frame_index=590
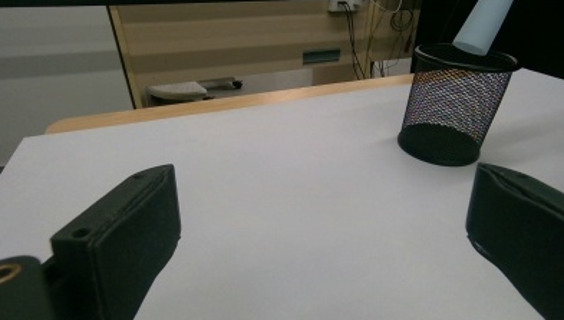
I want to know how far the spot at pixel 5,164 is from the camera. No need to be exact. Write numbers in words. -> Forty-eight inches
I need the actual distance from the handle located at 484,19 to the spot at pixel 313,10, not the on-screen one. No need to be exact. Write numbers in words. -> Fifty inches
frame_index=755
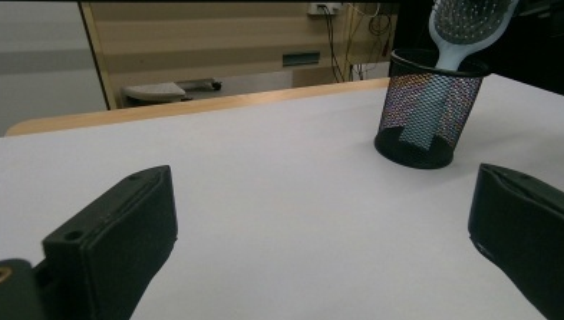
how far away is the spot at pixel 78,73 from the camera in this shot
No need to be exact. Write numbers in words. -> Forty-six inches
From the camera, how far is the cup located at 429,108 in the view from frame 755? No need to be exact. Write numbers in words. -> Eleven inches
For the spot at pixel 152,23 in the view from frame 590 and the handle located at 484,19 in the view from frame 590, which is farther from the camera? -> The spot at pixel 152,23 in the view from frame 590
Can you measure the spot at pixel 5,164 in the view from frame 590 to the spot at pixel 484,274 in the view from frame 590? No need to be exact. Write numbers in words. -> Sixty-three inches
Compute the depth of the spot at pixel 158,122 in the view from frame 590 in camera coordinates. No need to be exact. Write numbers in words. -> Fifteen inches
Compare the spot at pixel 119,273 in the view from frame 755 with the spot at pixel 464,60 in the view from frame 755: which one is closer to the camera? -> The spot at pixel 119,273 in the view from frame 755
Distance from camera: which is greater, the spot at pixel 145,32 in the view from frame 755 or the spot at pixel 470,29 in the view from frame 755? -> The spot at pixel 145,32 in the view from frame 755
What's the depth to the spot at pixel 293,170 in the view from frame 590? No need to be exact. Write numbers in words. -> Twelve inches
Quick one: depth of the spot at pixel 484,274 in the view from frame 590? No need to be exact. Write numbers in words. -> Eight inches
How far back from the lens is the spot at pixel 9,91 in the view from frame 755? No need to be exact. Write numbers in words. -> Forty-three inches
